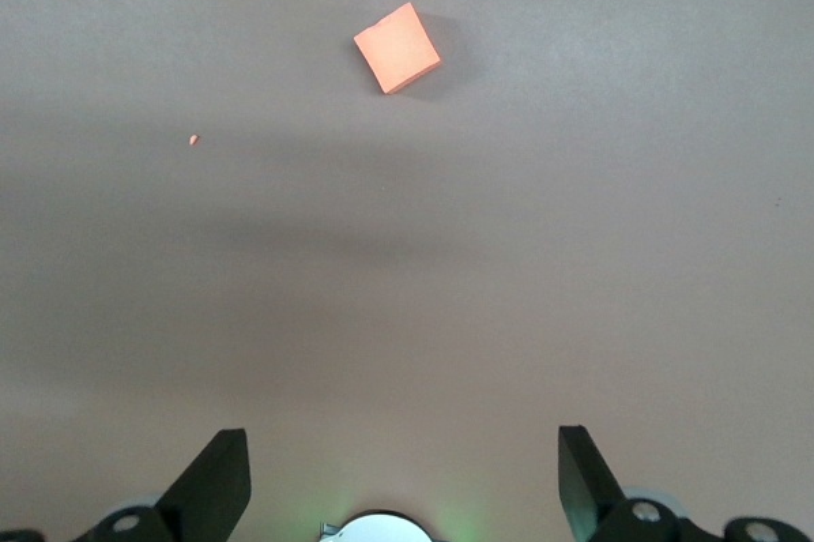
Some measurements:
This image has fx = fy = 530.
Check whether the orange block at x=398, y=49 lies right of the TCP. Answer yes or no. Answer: no
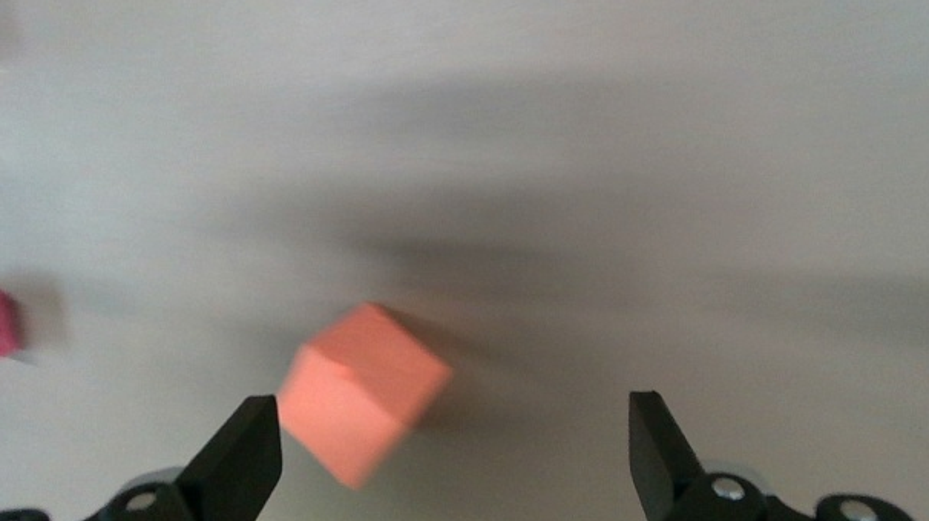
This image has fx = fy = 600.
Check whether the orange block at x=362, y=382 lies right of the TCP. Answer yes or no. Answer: no
